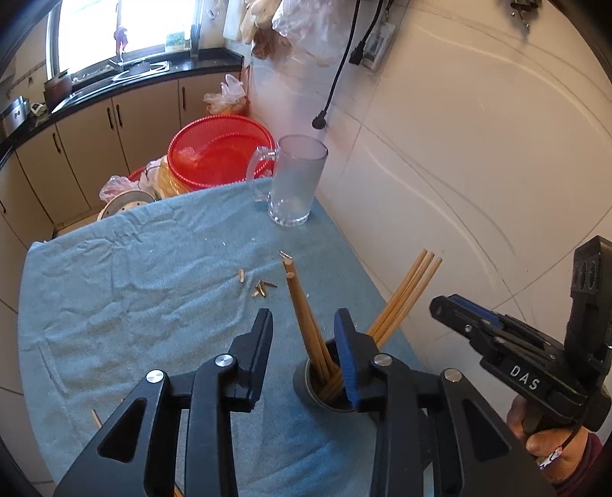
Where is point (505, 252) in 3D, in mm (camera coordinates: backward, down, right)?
(-262, -4, 307)

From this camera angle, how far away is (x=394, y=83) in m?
0.331

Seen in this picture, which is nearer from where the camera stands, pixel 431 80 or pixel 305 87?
pixel 431 80

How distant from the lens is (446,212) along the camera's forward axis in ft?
1.138

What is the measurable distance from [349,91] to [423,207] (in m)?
0.309

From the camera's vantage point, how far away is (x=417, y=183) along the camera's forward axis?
382mm

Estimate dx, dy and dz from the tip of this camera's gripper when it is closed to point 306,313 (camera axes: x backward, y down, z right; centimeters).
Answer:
(-3.9, 0.8, 0.2)

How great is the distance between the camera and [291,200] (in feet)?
1.286

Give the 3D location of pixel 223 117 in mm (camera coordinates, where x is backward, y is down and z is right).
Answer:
(-678, -475, -278)

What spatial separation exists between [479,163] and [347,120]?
12.69 inches

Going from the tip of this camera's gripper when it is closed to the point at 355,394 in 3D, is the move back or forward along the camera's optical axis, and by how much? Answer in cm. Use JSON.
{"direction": "back", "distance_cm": 6.2}

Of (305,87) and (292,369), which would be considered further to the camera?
(305,87)

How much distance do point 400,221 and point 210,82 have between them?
116.8cm

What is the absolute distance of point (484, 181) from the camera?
0.264 metres

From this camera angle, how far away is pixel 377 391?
6.7 centimetres

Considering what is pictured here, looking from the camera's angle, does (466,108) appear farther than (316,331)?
Yes

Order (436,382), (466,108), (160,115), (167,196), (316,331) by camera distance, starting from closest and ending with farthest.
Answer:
(436,382)
(316,331)
(466,108)
(167,196)
(160,115)

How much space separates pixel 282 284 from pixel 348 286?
0.110 m

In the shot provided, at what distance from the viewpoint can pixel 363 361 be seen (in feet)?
0.260

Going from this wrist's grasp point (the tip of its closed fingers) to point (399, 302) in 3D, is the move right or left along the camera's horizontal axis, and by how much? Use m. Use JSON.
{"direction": "right", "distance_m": 0.089}

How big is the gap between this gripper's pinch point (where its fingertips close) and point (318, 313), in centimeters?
22.6

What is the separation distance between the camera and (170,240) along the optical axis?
1.178 feet

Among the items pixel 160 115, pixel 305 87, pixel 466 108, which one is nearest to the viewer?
pixel 466 108

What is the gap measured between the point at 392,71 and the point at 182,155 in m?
0.660

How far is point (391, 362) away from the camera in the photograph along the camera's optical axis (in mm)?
75

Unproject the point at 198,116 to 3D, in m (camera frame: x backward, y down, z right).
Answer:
(-1.042, -0.765, -0.585)

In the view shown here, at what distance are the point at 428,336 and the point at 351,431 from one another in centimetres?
29.4
